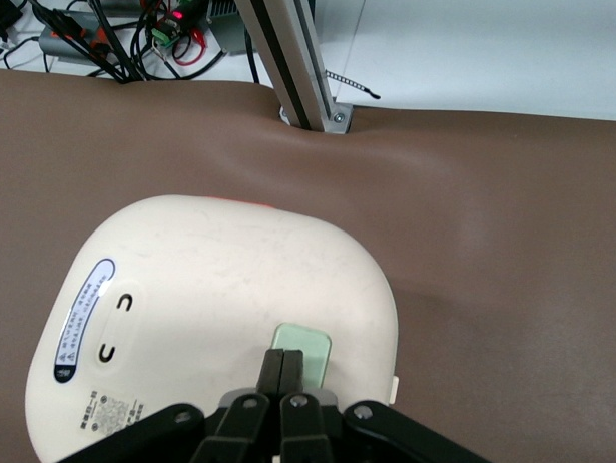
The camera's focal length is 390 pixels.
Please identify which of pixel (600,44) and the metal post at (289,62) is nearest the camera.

The metal post at (289,62).

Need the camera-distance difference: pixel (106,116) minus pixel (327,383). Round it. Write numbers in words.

Thirty-four centimetres.

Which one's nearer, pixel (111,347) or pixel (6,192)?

Pixel (111,347).

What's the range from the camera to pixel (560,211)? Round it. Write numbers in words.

Thirty-four centimetres.

